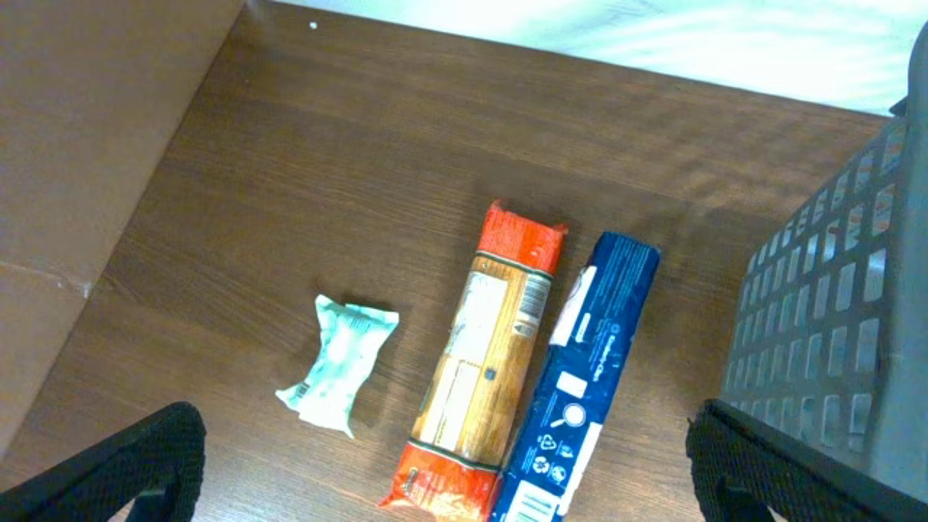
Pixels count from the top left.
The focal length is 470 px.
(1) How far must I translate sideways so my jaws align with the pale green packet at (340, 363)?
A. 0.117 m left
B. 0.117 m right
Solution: A. 0.117 m left
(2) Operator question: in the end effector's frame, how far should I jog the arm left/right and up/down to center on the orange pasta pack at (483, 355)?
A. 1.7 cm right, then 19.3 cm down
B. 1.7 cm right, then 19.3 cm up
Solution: A. 1.7 cm right, then 19.3 cm down
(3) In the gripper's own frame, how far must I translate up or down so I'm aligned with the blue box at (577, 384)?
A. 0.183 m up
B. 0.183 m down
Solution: B. 0.183 m down
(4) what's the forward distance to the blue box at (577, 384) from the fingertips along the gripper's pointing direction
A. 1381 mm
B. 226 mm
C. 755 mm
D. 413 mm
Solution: B. 226 mm
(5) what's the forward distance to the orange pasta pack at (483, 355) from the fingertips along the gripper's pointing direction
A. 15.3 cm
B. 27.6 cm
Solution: B. 27.6 cm
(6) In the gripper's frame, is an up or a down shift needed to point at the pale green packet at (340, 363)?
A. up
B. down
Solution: B. down
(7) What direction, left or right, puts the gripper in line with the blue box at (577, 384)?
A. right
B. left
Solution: A. right
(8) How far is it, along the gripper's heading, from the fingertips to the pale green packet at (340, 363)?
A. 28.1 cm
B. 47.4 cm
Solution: A. 28.1 cm
